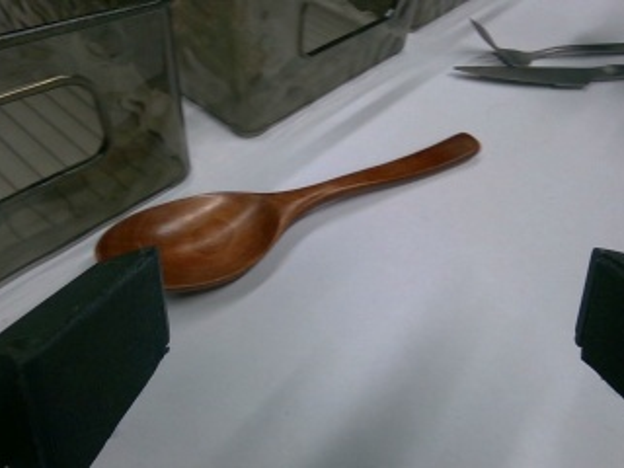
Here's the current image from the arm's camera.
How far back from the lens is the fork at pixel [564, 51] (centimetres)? 30.4 cm.
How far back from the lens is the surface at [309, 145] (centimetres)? 21.6 cm.
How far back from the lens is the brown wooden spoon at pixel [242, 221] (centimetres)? 16.4 cm.
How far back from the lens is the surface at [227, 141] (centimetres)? 21.3 cm.
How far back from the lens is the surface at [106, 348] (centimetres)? 6.9 cm.
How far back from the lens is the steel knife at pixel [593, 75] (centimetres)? 28.1 cm.
